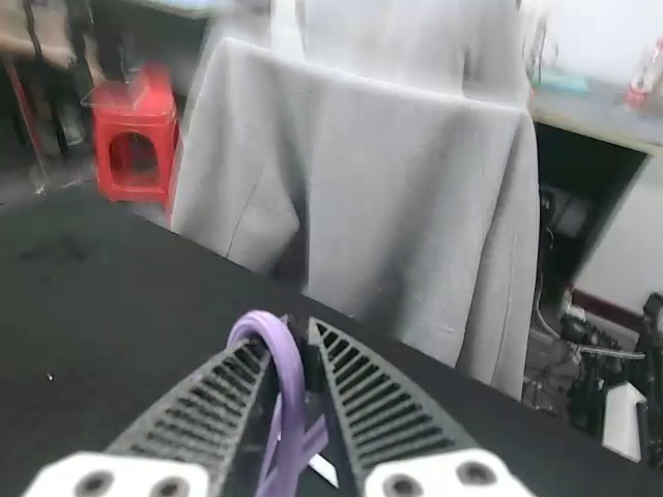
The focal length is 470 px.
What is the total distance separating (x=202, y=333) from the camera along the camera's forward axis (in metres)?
0.533

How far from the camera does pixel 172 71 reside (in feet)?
6.940

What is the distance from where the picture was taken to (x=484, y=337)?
685 mm

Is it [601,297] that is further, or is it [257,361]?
[601,297]

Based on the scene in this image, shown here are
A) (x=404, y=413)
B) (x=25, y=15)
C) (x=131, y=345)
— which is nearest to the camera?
(x=404, y=413)

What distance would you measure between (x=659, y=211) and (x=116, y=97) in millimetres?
1782

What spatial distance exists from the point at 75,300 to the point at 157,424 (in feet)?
1.727

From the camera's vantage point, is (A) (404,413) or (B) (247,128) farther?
(B) (247,128)

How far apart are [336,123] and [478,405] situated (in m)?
0.388

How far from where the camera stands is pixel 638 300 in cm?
161.5

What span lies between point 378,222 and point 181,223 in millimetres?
341

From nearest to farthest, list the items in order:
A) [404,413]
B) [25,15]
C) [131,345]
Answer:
[404,413] → [131,345] → [25,15]

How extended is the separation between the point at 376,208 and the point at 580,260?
50.76 inches

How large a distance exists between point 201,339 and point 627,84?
1.615 metres

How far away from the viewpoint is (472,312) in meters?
0.688

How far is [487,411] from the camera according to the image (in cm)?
50.3

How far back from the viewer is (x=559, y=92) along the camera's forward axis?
140.3 centimetres

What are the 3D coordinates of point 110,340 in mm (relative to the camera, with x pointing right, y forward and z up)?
(-233, 511, -104)

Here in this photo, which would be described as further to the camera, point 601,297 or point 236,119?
point 601,297

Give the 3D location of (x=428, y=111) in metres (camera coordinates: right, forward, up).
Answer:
(0.127, 0.576, 0.163)

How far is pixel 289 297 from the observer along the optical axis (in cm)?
59.6

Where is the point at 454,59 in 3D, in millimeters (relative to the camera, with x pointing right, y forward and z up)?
(208, 756, 297)

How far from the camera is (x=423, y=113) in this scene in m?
0.579
